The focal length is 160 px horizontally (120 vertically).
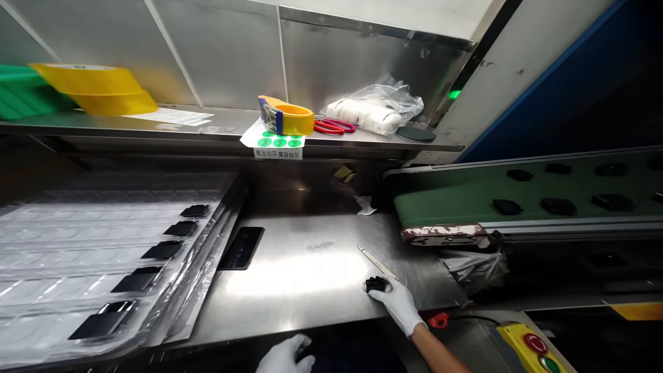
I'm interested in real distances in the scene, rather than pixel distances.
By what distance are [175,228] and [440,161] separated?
994 mm

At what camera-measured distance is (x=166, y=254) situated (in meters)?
0.336

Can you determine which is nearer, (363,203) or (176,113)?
(176,113)

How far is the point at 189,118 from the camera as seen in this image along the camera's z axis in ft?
1.172

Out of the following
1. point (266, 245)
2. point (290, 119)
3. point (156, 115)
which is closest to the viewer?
point (290, 119)

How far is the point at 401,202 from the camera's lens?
1.855 ft

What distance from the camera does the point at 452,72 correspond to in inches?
16.90

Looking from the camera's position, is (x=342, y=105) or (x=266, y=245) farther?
(x=266, y=245)

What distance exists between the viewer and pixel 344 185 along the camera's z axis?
736 millimetres

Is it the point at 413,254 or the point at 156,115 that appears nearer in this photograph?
the point at 156,115

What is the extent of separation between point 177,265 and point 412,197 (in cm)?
65.2

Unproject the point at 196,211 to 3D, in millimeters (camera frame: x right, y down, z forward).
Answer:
(-371, 87, 431)

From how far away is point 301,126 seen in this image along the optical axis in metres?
0.341

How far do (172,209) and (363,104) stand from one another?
62.3 cm

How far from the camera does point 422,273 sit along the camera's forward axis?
20.02 inches

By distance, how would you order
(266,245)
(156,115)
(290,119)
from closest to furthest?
(290,119), (156,115), (266,245)

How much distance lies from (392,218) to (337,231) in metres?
0.232

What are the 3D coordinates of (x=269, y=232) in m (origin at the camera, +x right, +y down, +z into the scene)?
(-0.238, 0.211, 0.572)

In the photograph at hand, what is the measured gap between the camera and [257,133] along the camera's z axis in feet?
1.051

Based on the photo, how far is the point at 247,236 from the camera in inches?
26.95

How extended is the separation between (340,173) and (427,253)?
497 millimetres

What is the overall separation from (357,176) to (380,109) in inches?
14.68

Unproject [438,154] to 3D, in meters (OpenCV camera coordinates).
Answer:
(0.449, -0.191, 0.738)
